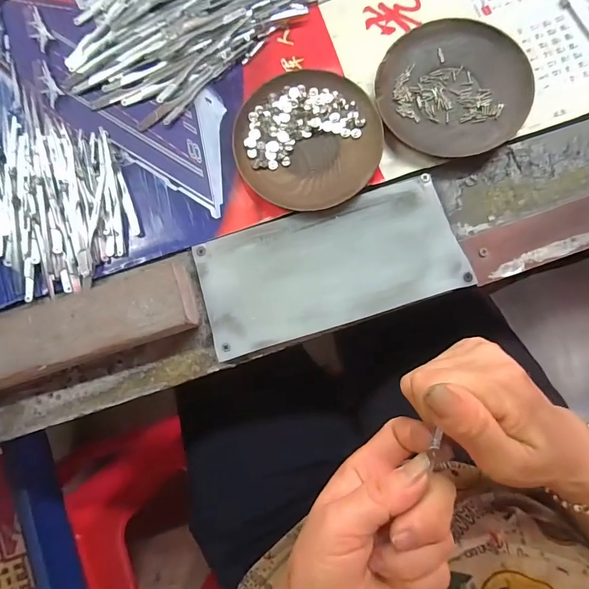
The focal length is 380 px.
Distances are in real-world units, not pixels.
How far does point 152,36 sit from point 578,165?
1.195ft

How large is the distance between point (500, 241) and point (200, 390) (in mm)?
335

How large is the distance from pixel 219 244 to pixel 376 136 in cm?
15.0

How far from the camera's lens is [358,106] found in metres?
0.30

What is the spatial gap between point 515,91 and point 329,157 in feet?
0.50

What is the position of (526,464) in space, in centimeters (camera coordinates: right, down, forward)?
(11.3, 8.3, 18.6)

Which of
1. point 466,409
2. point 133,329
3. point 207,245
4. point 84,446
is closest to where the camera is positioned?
point 466,409

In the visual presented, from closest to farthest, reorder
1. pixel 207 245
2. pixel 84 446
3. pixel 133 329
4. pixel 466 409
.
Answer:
pixel 466 409, pixel 133 329, pixel 207 245, pixel 84 446

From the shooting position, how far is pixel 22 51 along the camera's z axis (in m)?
0.35

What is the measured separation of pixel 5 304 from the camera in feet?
1.02

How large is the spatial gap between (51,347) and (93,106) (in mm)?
211

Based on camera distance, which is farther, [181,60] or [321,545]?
[181,60]

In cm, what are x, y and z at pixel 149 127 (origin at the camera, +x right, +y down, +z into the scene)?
(-12.4, -14.4, 32.7)

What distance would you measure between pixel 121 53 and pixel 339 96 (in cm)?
19.4

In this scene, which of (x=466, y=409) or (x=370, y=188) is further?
(x=370, y=188)

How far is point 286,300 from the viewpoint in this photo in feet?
0.96

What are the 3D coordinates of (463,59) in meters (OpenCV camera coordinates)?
(0.136, -0.190, 0.308)

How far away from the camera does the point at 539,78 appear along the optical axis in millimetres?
310

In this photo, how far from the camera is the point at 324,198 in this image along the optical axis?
0.975ft

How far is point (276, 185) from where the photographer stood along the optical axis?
305 mm

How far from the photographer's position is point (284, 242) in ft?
0.98

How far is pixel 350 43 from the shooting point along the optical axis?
1.072 ft

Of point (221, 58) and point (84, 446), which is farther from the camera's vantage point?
point (84, 446)
